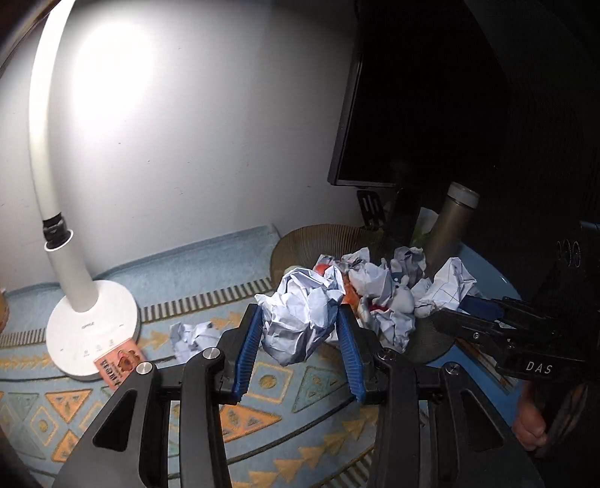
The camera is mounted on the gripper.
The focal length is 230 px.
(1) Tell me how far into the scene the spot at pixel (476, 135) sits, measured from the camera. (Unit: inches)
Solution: 13.6 in
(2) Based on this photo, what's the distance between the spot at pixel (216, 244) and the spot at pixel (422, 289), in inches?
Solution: 12.6 in
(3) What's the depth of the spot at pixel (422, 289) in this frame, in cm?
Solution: 28.3 cm
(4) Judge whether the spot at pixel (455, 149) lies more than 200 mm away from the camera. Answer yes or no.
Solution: yes
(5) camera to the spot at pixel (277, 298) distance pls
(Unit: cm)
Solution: 11.4 cm
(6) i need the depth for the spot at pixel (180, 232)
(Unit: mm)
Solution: 318 mm
